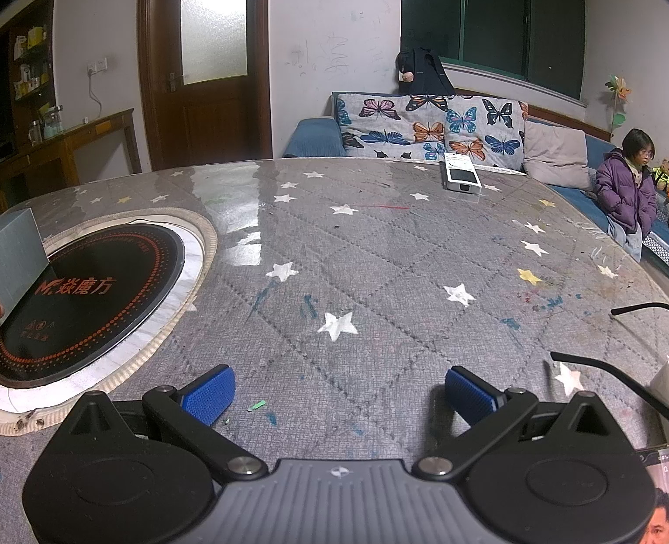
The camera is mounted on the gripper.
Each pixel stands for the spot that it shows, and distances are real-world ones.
Q: distance between the spot at (x=422, y=206) and the spot at (x=279, y=343)?
0.8 ft
what is distance of the spot at (x=207, y=64) to the camera
6.0 ft
Straight-line distance, the spot at (x=261, y=97) to the spot at (x=207, y=64)?
2.0 ft
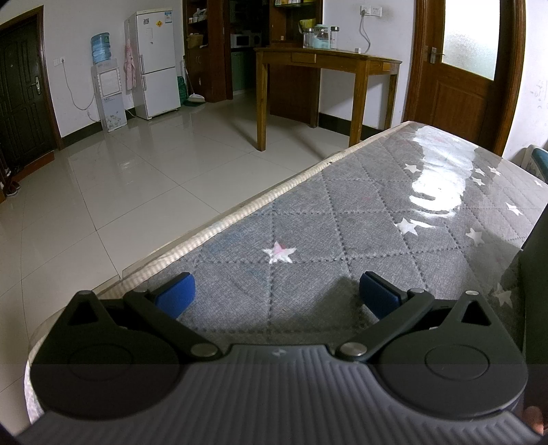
Q: distance between the spot at (x=470, y=136) and the spot at (x=455, y=92)?
1.3 ft
what is distance of the spot at (x=470, y=136) to the camera
5.3 ft
Straight-line distance, the spot at (x=185, y=51) to the spot at (x=469, y=51)?
11.7 ft
